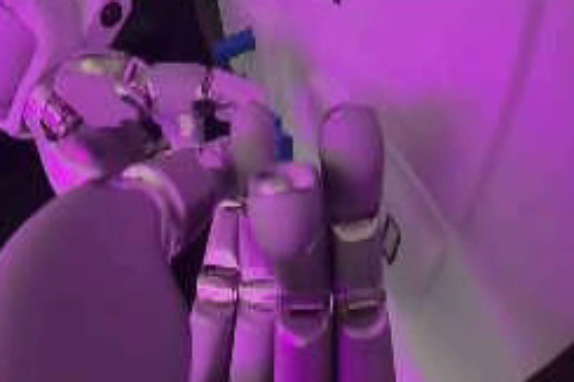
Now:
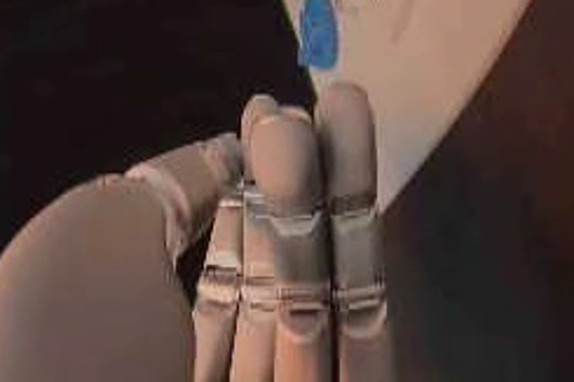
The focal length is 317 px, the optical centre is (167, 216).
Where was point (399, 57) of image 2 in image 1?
[413, 334]
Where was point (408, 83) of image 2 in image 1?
[424, 361]
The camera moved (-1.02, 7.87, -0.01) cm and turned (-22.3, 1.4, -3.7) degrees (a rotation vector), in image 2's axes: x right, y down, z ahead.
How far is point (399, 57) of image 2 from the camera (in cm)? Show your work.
In image 1: (413, 334)
Lens distortion: too large to triangulate
Depth by eye: about 14.8 cm
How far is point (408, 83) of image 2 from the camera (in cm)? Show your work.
In image 1: (424, 361)
Lens distortion: too large to triangulate
Depth by eye: about 14.7 cm
